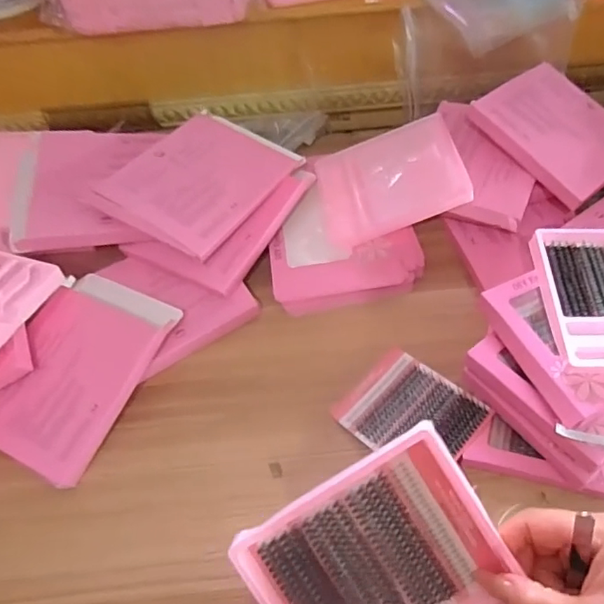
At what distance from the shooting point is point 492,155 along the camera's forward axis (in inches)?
22.68

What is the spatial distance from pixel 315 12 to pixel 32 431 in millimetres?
518

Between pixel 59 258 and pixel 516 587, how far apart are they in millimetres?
571

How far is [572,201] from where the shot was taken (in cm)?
52.9

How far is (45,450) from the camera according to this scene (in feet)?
1.625

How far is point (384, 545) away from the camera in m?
0.292

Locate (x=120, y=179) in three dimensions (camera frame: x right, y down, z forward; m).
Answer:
(-0.179, -0.121, 0.590)

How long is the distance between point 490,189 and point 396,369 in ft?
0.715

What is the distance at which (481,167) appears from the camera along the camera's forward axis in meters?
0.570

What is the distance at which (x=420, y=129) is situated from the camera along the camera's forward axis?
623mm

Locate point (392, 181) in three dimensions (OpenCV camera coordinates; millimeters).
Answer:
(104, -132, 595)

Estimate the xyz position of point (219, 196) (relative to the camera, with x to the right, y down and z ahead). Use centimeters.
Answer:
(-8.0, -10.6, 57.9)

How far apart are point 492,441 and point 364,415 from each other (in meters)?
0.118

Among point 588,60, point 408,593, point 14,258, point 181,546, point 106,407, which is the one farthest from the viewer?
point 588,60

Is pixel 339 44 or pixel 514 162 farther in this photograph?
pixel 339 44

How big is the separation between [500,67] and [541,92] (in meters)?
0.082

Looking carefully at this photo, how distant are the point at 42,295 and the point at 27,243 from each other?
3.88 inches

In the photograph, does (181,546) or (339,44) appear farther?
(339,44)

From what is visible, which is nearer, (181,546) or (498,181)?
(181,546)

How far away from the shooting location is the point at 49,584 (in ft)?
1.457

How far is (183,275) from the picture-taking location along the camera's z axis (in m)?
0.583

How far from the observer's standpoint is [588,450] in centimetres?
37.4

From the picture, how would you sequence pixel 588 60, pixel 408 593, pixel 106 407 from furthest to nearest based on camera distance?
1. pixel 588 60
2. pixel 106 407
3. pixel 408 593
